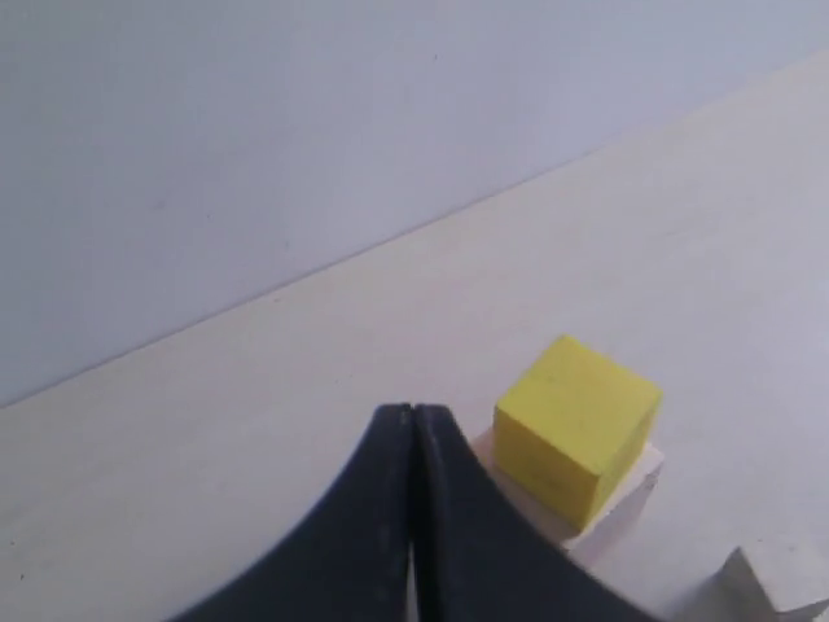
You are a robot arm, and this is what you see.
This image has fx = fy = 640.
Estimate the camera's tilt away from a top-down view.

About 41 deg

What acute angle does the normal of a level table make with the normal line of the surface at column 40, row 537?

About 0 deg

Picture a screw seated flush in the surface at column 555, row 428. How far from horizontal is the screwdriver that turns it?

About 83 deg

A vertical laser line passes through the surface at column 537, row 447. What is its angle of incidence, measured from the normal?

About 89 deg

